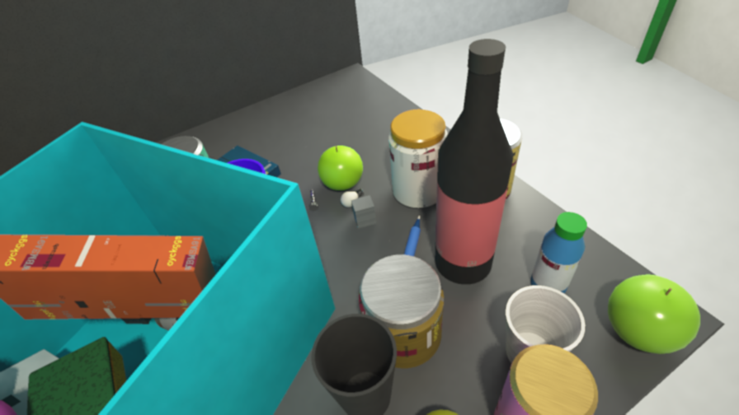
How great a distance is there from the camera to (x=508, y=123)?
1.919ft

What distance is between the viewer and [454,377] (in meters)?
0.462

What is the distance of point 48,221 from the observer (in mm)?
476

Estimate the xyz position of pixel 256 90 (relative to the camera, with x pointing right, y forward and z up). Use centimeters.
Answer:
(-23.6, 88.0, 24.7)

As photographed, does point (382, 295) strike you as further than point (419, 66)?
No

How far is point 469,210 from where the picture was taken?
44.0 centimetres

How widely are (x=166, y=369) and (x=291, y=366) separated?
7.71 inches

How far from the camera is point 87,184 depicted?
0.506 meters

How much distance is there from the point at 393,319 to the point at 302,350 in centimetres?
13.6

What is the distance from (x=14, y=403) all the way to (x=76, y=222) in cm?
19.9

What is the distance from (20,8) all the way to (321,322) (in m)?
0.629

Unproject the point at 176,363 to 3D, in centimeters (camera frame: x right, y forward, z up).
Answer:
(-13.5, 29.4, -11.0)

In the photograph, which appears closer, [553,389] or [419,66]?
[553,389]

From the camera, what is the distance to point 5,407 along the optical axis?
329 millimetres

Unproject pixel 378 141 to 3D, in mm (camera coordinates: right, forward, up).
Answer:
(16, 765, 121)

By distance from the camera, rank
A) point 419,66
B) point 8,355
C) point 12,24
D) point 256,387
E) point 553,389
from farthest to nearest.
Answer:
point 419,66 > point 12,24 > point 8,355 > point 256,387 > point 553,389

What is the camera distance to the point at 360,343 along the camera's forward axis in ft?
1.423

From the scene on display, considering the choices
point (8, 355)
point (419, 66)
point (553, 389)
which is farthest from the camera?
point (419, 66)

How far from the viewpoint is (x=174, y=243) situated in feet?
1.215

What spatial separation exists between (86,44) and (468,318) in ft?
2.362

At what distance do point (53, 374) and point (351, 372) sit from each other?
28.3cm

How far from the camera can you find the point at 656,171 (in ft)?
6.373

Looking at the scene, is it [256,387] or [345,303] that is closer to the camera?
[256,387]
